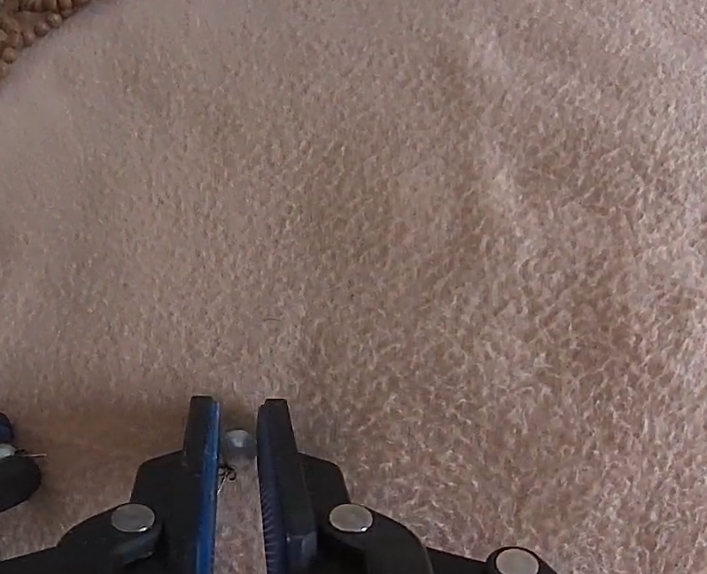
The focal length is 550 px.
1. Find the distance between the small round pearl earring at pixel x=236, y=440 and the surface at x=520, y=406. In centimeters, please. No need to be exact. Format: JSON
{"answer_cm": 7}
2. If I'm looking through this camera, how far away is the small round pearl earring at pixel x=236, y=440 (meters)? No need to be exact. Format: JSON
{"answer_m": 0.12}
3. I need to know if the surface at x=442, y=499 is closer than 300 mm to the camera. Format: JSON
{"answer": true}
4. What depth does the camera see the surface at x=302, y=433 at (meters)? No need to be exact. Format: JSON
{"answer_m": 0.13}
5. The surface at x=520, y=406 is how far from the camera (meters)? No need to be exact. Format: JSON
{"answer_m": 0.13}
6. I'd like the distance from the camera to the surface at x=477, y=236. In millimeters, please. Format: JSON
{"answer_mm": 139}
